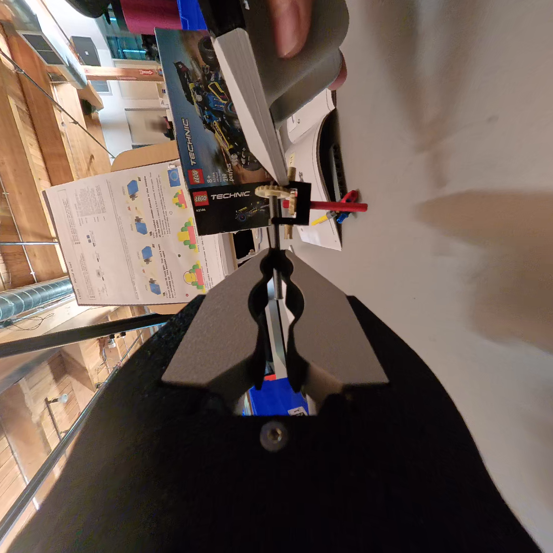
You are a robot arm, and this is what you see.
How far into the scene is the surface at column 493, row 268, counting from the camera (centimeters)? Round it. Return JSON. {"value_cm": 11}
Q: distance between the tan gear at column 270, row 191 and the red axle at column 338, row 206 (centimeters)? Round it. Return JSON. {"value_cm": 4}
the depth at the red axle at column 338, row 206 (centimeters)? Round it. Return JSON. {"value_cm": 14}
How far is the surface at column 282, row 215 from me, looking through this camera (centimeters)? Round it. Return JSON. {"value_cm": 39}
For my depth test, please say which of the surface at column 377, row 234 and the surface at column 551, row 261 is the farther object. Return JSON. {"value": "surface at column 377, row 234"}
